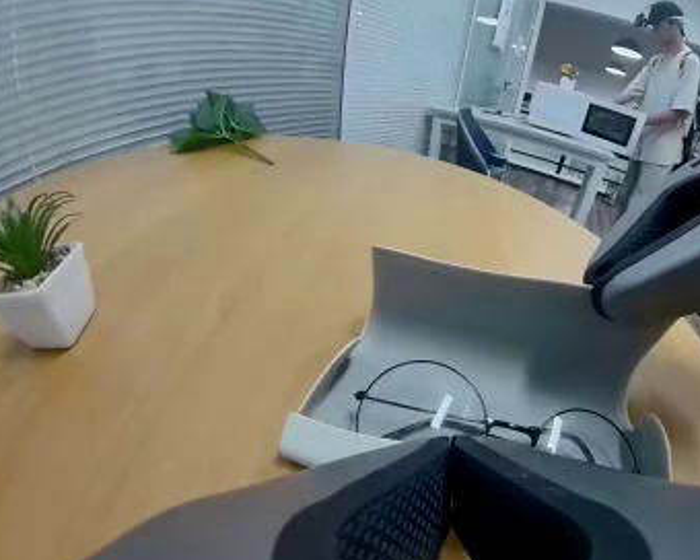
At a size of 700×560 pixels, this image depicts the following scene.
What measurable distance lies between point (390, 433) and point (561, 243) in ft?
0.991

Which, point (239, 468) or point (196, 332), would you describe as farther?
point (196, 332)

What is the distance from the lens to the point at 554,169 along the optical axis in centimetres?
297.7

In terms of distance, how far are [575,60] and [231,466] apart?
526.5 cm

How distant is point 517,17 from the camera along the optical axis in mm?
2108

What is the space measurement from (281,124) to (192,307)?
98.4 cm

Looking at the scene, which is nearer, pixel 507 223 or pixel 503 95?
pixel 507 223

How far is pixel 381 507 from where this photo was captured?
65mm

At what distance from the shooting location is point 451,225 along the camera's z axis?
0.326 metres

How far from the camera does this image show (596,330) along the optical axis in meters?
0.117

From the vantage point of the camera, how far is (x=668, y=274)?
0.076 meters

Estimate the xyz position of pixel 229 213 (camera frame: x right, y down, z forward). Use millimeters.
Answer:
(-131, -71, 342)

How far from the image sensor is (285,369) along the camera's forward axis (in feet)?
0.554

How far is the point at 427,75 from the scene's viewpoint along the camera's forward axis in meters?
1.551

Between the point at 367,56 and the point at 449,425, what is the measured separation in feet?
4.754

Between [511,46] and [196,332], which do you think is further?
[511,46]

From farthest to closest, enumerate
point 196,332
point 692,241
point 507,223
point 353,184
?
point 353,184 → point 507,223 → point 196,332 → point 692,241

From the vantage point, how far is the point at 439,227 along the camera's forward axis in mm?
322

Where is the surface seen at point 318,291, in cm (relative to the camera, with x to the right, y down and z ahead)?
(-2.3, 0.8, 22.7)

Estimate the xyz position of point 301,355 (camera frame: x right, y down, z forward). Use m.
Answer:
(-0.028, 0.042, 0.177)

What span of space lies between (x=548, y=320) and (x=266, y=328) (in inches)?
6.39

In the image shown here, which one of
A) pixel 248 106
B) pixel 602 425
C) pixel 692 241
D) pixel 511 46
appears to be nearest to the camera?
pixel 692 241

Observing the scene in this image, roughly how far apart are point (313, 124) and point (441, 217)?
38.16 inches
